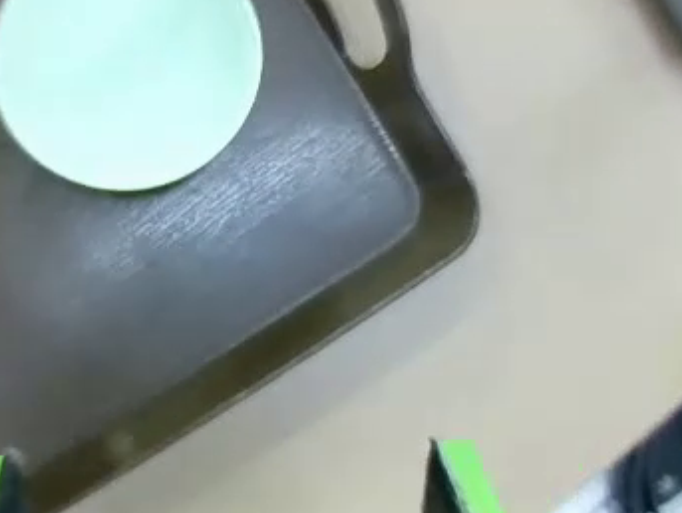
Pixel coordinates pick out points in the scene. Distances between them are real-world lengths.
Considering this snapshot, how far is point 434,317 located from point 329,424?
78 mm

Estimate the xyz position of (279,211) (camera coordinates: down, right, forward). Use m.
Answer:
(-0.022, -0.030, 0.353)

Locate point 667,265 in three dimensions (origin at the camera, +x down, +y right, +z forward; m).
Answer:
(0.005, 0.199, 0.411)

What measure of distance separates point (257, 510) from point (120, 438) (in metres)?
0.080

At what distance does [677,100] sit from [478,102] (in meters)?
0.142

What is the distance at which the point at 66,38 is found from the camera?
0.929 ft

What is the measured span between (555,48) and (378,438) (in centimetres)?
24.0

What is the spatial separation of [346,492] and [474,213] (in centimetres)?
15.6

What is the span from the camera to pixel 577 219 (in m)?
0.396

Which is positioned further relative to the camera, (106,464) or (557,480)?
(557,480)

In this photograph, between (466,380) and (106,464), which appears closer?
(106,464)

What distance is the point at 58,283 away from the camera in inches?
12.88

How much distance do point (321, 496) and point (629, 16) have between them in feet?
1.098

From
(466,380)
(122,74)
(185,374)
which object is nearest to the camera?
(122,74)

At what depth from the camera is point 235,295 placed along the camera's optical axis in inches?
13.67

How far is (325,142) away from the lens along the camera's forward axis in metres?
0.359

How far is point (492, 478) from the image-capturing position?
382 mm

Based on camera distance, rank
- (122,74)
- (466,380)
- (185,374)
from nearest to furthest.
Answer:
(122,74), (185,374), (466,380)

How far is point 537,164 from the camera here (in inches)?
15.37

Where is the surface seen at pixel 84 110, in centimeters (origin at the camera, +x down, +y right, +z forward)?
(-6.2, -10.6, 28.4)

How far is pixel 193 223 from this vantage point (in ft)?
1.125

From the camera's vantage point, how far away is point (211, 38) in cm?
29.5
